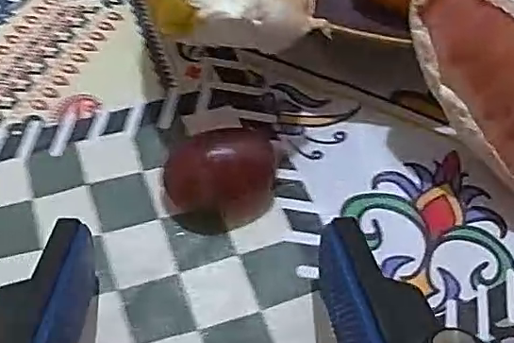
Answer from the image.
**Judging by the image, how wide do you think the red plum at (221, 174) is?**
2.7 cm.

